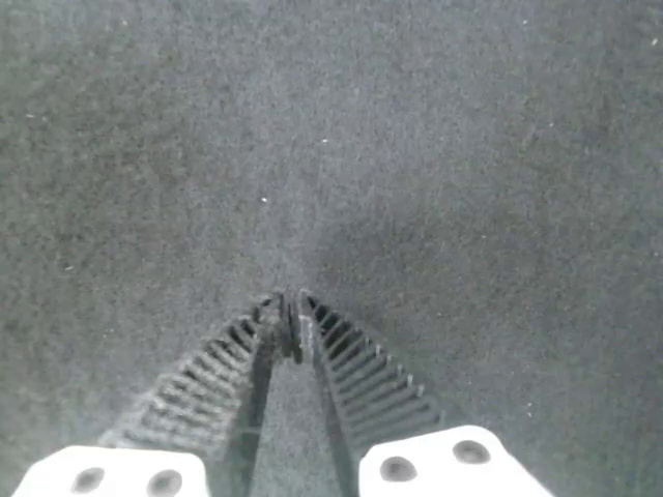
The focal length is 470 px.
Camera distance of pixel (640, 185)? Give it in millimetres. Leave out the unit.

136

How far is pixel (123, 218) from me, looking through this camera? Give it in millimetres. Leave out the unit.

139

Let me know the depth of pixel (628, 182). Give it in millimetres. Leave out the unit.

136

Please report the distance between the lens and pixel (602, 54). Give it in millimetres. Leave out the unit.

132

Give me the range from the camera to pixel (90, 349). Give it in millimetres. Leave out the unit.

143

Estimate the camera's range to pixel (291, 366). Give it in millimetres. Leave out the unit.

141

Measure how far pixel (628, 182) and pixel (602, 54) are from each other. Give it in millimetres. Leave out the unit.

37

